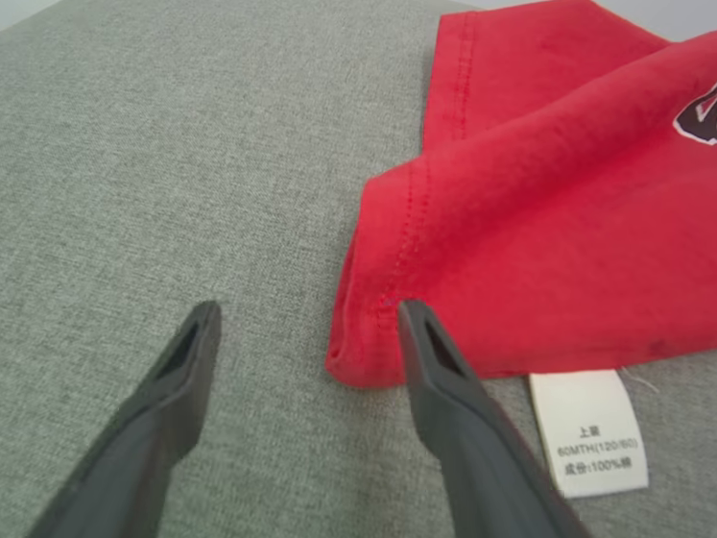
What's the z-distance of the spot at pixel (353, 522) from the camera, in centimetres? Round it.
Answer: 11 centimetres
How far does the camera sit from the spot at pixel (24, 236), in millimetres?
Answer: 138 millimetres
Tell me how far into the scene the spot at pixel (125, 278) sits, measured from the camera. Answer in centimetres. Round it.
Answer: 13 centimetres
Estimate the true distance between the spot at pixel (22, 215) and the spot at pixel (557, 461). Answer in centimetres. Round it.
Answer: 18 centimetres
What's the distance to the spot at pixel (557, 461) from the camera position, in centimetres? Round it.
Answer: 12 centimetres
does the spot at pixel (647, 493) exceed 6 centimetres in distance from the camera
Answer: Yes
